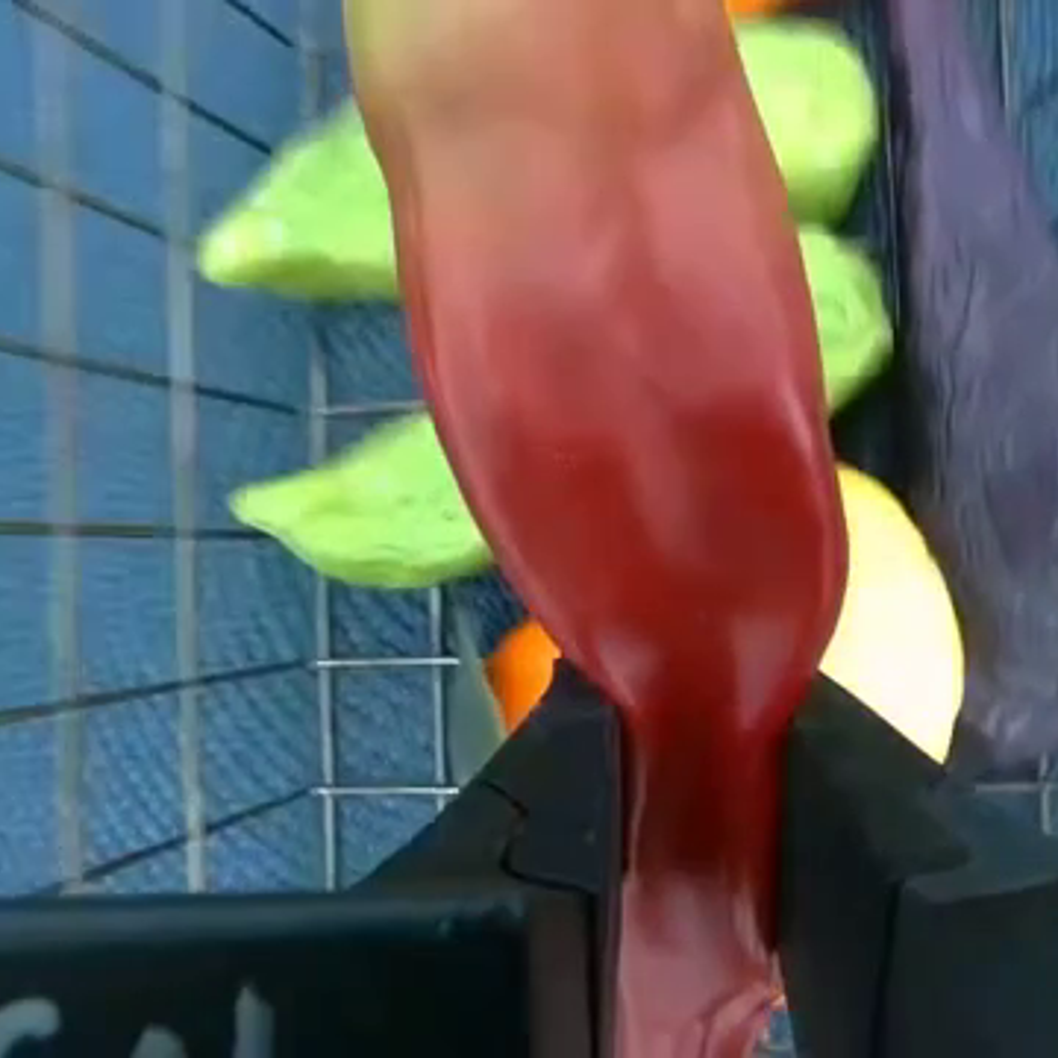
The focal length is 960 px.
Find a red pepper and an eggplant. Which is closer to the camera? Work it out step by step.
Red pepper: at (621, 442), depth ~ 8.6 cm
Eggplant: at (994, 412), depth ~ 16.3 cm
Depths: 8.6 < 16.3
Answer: red pepper
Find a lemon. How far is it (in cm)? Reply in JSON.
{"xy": [894, 624], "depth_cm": 15.2}
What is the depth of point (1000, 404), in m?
0.16
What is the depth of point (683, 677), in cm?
8.9
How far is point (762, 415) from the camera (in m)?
0.09
